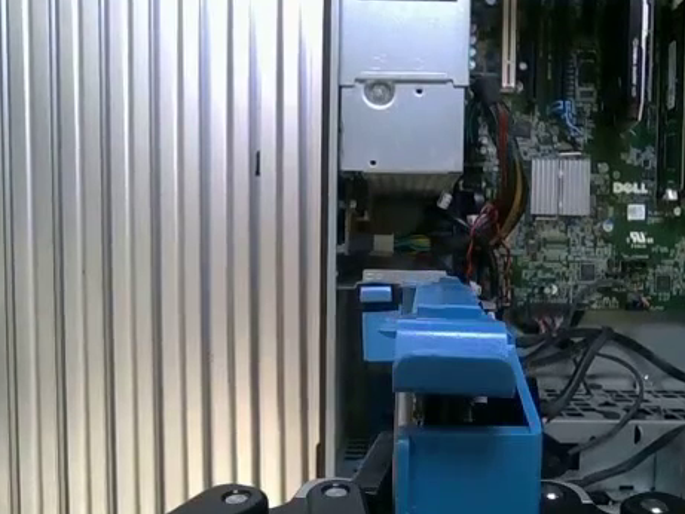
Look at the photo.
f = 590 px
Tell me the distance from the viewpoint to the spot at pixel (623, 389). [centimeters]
The depth is 43.5 cm.
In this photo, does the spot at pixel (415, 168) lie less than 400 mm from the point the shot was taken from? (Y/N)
Y
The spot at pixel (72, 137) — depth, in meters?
Its depth is about 0.481 m.
